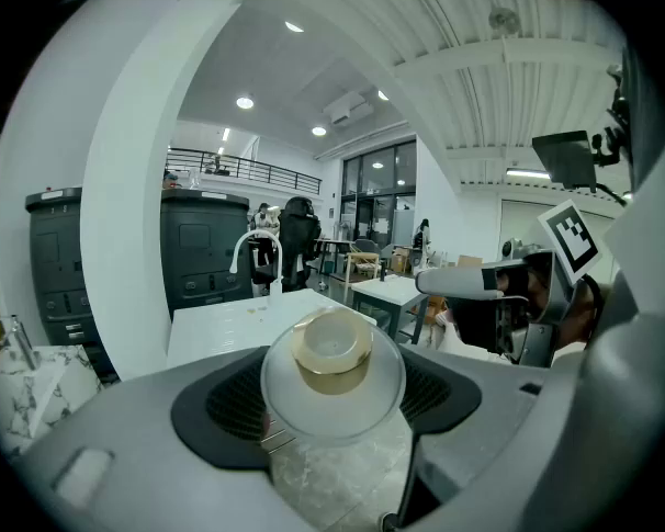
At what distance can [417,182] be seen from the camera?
4.275 meters

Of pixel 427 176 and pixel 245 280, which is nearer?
pixel 245 280

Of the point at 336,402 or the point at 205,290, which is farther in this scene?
the point at 205,290

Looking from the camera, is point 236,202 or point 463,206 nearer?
point 236,202

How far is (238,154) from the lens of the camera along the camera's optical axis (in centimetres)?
465.3

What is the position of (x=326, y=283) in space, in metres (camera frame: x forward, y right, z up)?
(2.898, -0.107, -0.309)

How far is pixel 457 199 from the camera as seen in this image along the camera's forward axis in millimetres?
3611

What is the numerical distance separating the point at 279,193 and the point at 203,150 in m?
2.977

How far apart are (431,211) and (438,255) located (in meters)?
1.240

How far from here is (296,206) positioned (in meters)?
1.299

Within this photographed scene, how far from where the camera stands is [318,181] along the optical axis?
687.1cm

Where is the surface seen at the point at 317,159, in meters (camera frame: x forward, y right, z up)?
(6.581, -0.652, 4.690)

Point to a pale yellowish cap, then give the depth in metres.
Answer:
(333, 347), 0.076 metres

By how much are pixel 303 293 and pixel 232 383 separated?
2.885 ft

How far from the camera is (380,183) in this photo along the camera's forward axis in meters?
5.504

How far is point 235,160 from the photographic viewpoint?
461.1cm

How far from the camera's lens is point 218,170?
13.979 feet
